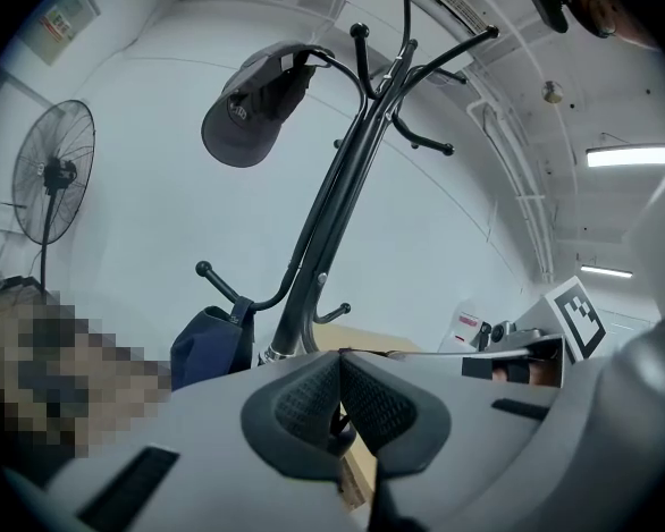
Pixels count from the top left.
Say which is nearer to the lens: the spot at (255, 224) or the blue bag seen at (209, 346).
the blue bag seen at (209, 346)
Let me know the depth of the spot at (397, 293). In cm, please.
133 centimeters
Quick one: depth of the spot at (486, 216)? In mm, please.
1705 millimeters
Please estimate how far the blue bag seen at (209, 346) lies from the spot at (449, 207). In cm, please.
194 centimeters
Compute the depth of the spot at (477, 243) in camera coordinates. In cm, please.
166 centimeters
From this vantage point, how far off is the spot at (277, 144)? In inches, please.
36 inches
